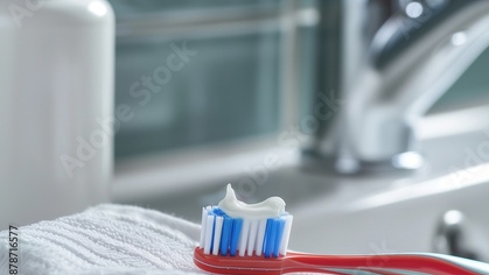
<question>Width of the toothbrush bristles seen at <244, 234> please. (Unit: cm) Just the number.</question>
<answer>1.2</answer>
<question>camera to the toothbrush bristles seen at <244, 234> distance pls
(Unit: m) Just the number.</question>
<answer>0.509</answer>
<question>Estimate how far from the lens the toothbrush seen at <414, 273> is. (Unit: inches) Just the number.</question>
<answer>20.3</answer>
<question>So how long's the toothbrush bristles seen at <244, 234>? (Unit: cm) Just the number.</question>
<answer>2.8</answer>
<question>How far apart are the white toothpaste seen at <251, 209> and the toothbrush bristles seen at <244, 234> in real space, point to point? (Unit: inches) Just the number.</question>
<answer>0.4</answer>
